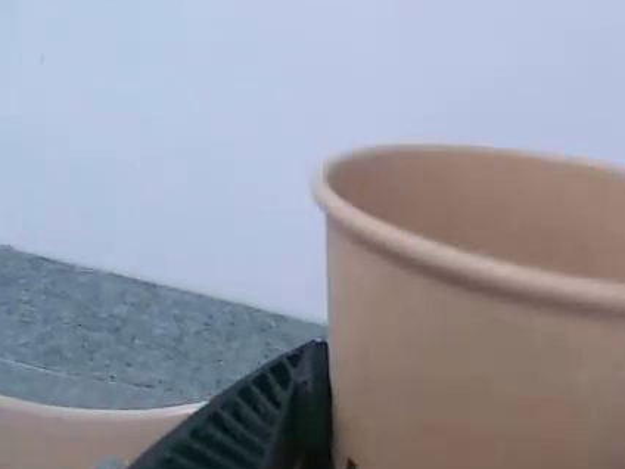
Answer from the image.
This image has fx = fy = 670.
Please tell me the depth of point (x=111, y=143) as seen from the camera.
Roughly 376 mm.

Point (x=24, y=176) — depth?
About 394 mm.

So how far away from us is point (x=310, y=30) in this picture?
It's 328 mm away.

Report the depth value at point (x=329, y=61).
Around 335 mm.

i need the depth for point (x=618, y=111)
That's 328 mm.

